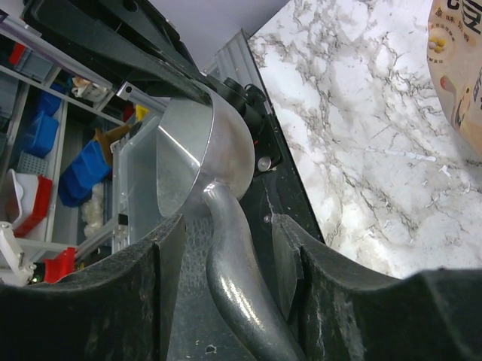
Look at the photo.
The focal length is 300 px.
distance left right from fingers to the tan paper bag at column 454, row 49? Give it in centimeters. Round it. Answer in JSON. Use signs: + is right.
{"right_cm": 20}
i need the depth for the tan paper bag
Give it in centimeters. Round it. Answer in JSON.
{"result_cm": 27}
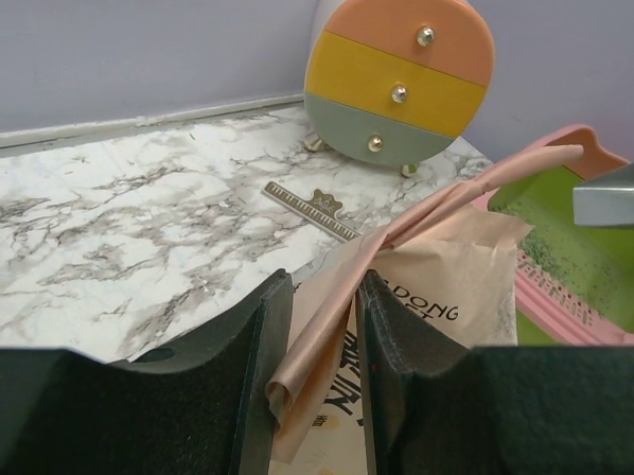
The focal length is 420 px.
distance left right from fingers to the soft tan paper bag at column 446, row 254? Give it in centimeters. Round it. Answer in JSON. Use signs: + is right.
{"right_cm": 5}
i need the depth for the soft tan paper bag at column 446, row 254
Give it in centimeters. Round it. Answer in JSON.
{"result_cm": 16}
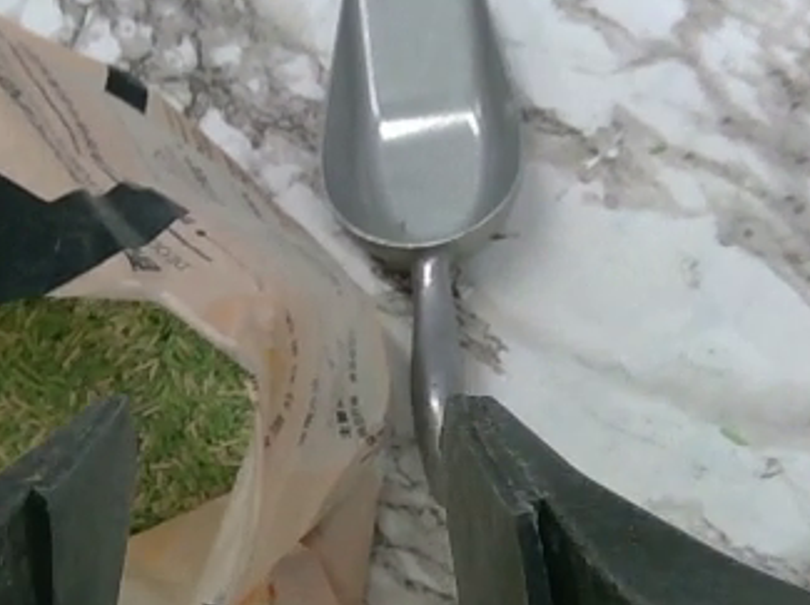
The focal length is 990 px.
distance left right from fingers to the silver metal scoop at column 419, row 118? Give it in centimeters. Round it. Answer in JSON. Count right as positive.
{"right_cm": 5}
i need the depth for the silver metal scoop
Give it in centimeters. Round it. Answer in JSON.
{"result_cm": 43}
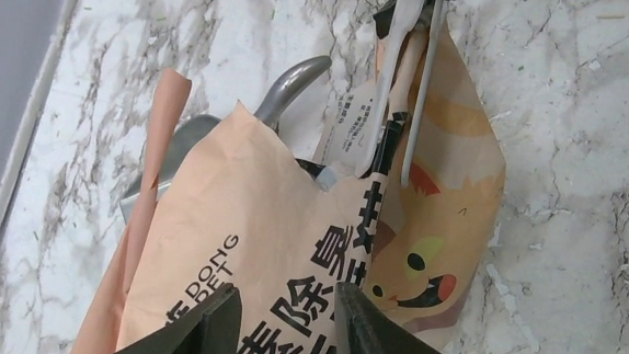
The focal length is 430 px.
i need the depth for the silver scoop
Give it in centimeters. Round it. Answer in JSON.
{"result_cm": 32}
